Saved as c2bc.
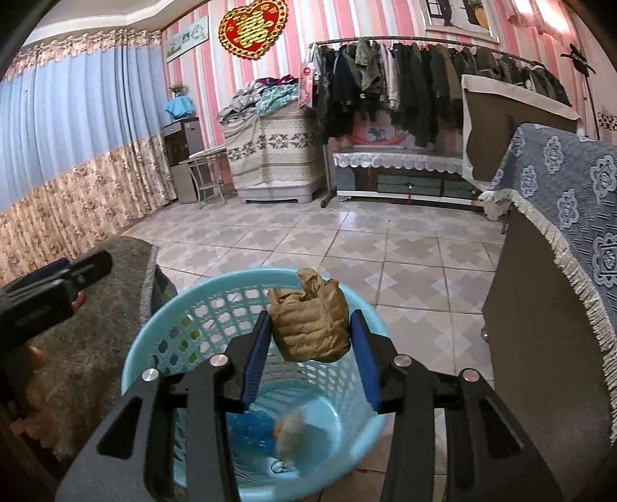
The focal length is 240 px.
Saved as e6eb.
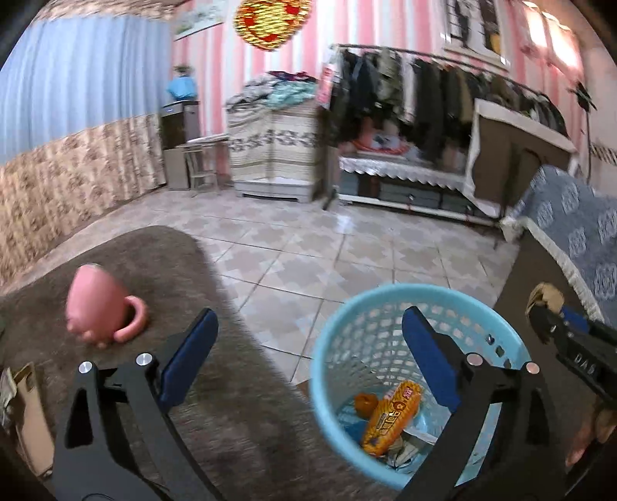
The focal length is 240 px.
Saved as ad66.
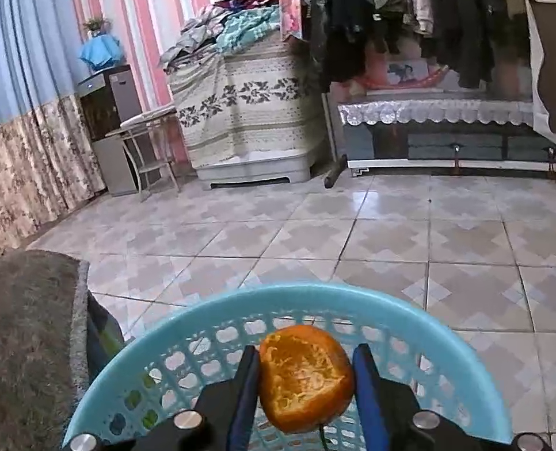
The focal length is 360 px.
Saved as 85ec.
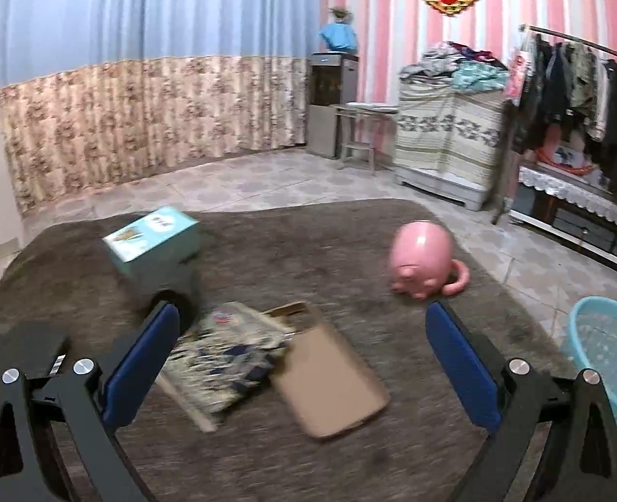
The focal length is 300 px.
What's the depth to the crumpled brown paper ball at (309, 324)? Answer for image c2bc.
0.12 m

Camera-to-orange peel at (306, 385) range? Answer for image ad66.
0.10 m

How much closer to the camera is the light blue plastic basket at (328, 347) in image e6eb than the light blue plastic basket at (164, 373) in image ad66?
0.03 m

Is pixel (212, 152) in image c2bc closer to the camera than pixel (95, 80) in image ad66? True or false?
True

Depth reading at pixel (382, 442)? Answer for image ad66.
0.07 m

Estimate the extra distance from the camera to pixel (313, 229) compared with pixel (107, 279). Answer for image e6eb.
1.35 m

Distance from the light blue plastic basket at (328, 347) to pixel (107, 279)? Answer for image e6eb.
0.23 m

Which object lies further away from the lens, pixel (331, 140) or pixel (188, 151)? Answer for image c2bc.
Pixel (188, 151)

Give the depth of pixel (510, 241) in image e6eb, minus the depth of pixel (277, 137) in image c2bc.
-1.09 m

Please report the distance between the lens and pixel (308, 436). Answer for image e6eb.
0.13 m

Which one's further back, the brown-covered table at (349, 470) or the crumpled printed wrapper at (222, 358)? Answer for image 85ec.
The crumpled printed wrapper

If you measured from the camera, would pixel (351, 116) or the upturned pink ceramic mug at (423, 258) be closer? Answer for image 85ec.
The upturned pink ceramic mug at (423, 258)

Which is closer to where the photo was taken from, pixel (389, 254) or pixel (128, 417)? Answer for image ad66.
Pixel (128, 417)

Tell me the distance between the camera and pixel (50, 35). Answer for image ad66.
2.17 m

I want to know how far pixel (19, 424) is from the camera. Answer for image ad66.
0.17 m

